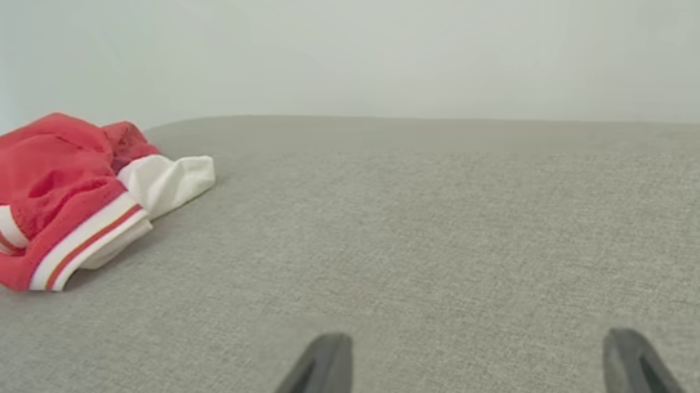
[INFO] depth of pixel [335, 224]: 34.7 centimetres
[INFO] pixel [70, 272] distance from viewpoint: 37.4 centimetres
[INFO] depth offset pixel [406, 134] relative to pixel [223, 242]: 8.8 centimetres
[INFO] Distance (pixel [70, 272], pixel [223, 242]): 8.1 centimetres
